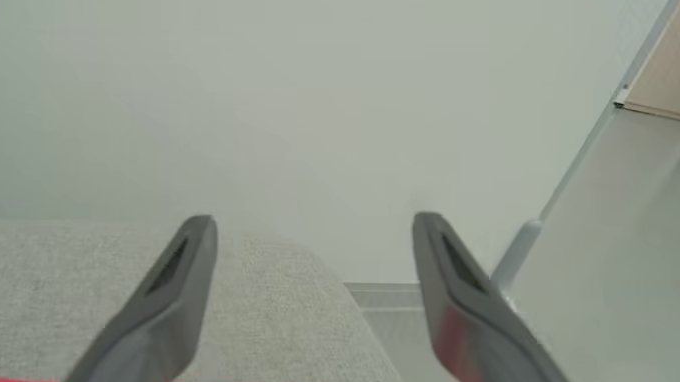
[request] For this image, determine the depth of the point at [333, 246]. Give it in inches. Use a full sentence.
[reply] Relative to the camera, the point at [333, 246] sits at a depth of 32.1 in.
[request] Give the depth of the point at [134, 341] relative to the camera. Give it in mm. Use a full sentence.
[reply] The camera sees the point at [134, 341] at a depth of 72 mm.
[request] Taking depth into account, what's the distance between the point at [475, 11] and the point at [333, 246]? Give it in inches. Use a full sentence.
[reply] Between the point at [475, 11] and the point at [333, 246], the distance is 16.0 in.
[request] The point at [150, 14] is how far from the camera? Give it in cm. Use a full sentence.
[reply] Measured from the camera, the point at [150, 14] is 53.1 cm away.
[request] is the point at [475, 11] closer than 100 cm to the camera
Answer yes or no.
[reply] yes
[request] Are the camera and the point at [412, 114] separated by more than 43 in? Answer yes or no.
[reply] no
